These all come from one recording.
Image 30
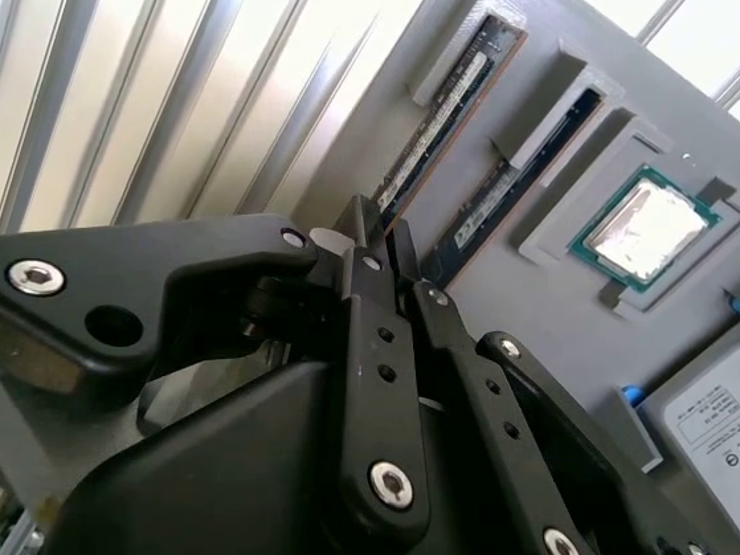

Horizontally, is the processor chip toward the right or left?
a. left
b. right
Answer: b
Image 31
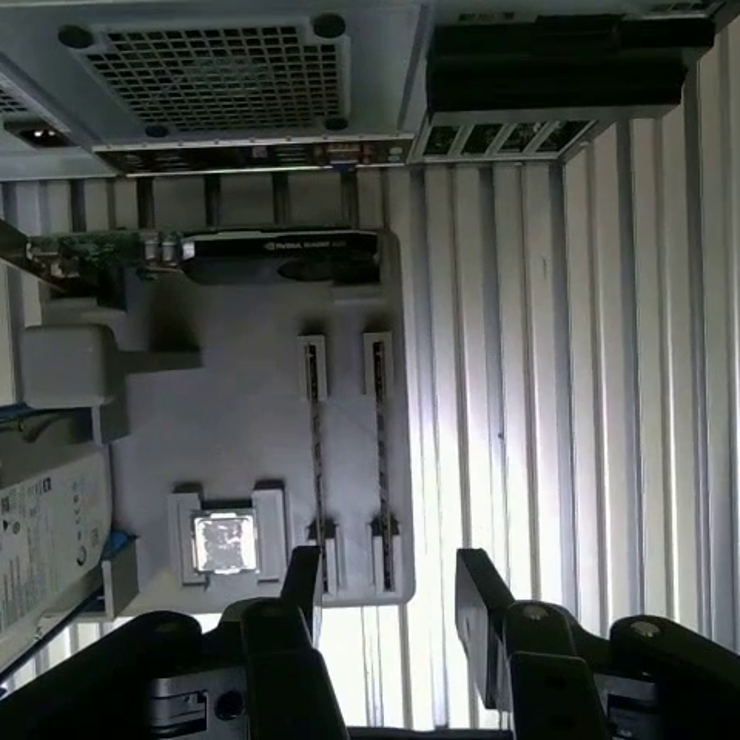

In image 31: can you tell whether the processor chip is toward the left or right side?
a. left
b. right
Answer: a
